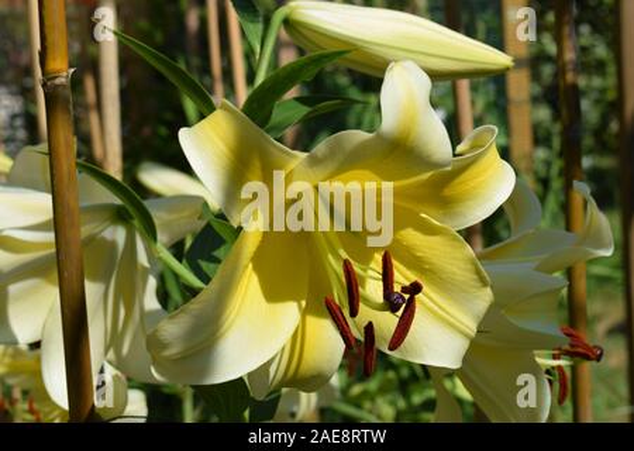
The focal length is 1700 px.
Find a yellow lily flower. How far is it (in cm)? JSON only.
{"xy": [309, 265], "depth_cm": 83.1}
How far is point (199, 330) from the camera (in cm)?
76.4
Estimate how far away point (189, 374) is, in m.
0.765
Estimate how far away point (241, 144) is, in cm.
75.9
